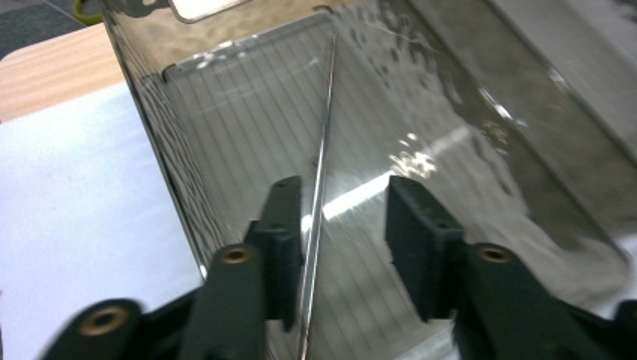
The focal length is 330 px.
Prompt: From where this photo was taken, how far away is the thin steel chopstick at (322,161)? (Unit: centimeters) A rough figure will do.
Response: 22

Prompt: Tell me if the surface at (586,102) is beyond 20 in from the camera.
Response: no

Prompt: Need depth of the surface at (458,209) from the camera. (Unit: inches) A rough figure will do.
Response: 8

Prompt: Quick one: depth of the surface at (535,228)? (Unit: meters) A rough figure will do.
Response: 0.21

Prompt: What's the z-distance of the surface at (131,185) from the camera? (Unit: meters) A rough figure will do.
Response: 0.22

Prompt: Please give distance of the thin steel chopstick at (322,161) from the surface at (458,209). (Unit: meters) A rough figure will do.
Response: 0.10

